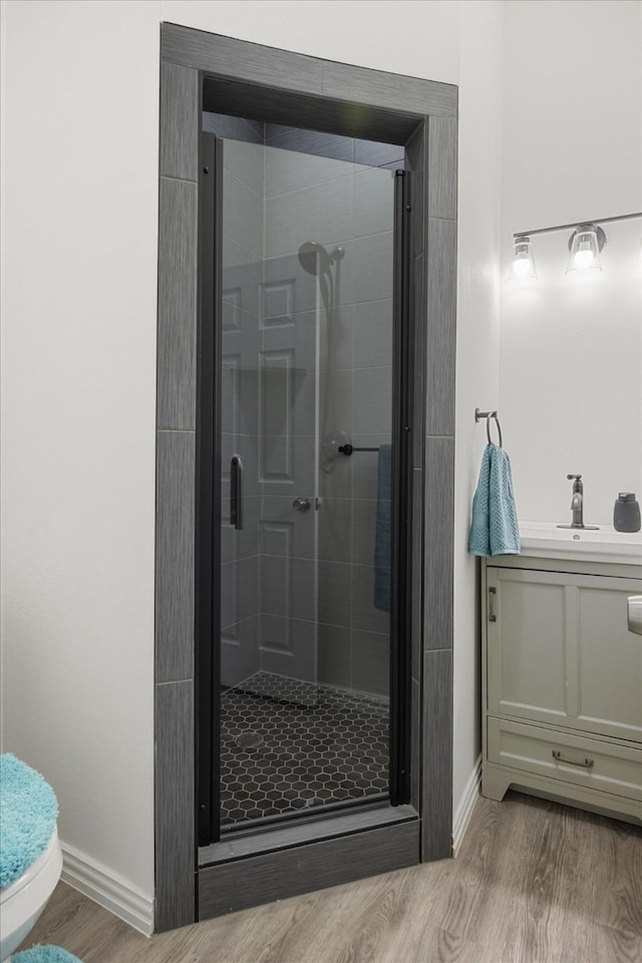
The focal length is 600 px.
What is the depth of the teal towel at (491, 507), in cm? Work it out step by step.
Opposite edges: (493, 442), (493, 557)
Real size ≈ 36.0 cm
Size in pixels = 557 - 442 = 115 px
Depth = focal length × real size / size in pixels = 600 × 36.0 / 115 = 187.8 cm
